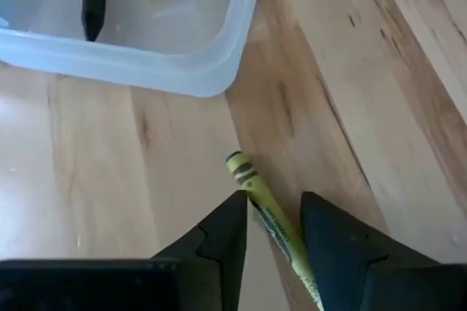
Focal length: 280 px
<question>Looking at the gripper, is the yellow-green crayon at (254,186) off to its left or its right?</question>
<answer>Easy: left.</answer>
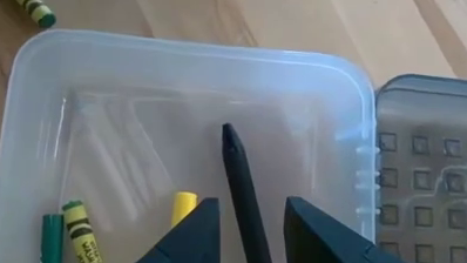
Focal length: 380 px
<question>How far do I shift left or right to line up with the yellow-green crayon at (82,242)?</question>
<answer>About 6.2cm to the left.</answer>
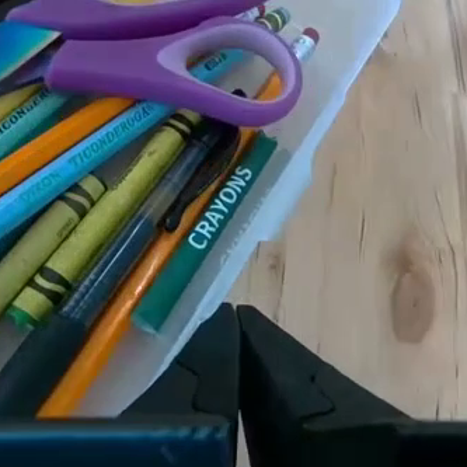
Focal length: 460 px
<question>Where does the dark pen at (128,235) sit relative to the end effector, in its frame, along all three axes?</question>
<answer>Shift 3.0cm to the left, 1.8cm up and 1.9cm forward.</answer>
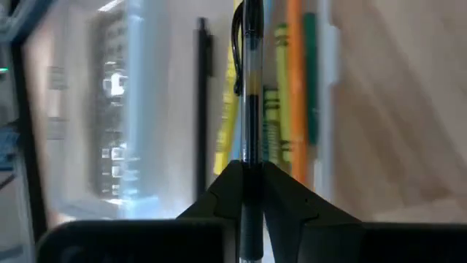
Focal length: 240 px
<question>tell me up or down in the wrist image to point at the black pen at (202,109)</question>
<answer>I'd say up.</answer>
